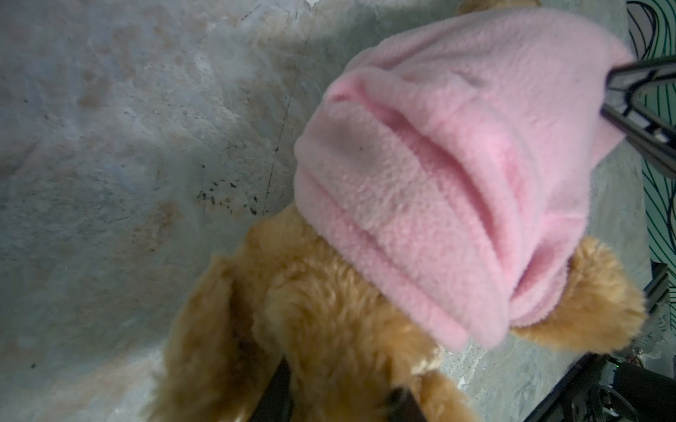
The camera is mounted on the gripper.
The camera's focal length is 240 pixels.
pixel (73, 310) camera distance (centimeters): 10.8
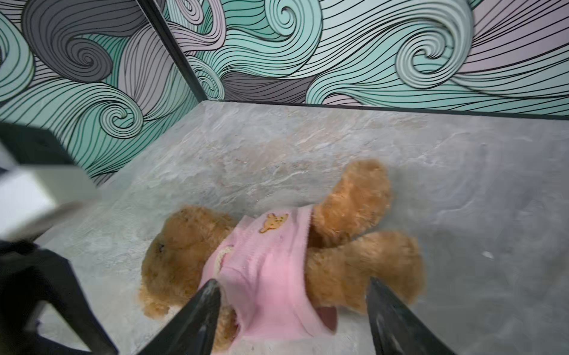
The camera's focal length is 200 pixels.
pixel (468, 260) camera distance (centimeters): 22.1
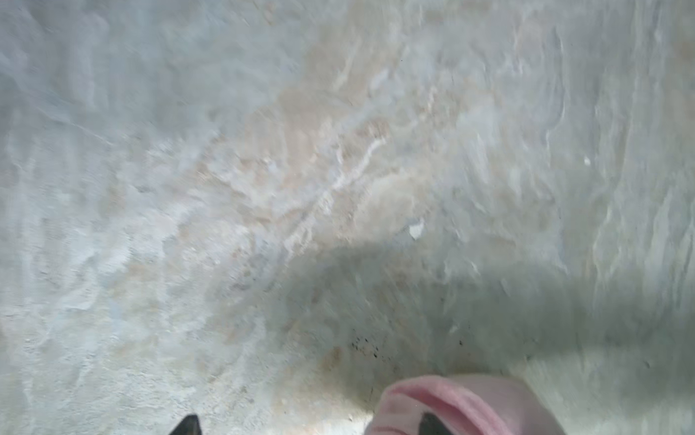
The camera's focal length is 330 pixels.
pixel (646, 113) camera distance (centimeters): 50.7
